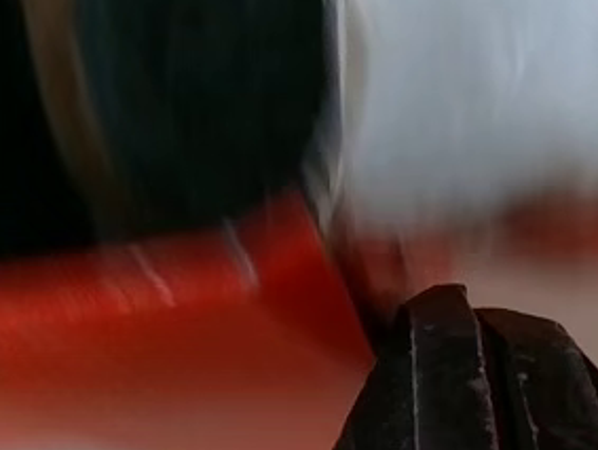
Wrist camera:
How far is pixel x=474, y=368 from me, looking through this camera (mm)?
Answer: 73
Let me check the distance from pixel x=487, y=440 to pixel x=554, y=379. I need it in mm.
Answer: 11
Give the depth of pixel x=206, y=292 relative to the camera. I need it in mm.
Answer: 75
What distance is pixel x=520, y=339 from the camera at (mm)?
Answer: 78
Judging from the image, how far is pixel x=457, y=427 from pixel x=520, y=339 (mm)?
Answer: 16
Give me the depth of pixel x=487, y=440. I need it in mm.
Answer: 65
